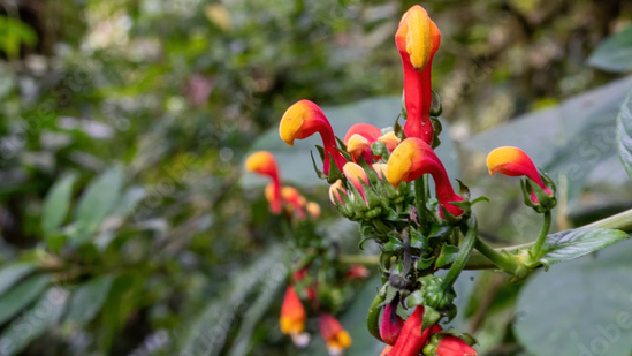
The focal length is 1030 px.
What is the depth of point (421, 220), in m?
0.249
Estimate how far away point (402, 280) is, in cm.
25.3
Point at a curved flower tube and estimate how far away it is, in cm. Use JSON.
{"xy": [418, 69], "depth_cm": 26.3}
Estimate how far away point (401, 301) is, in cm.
26.4
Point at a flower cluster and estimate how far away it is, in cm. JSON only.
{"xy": [406, 236], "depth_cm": 25.3}
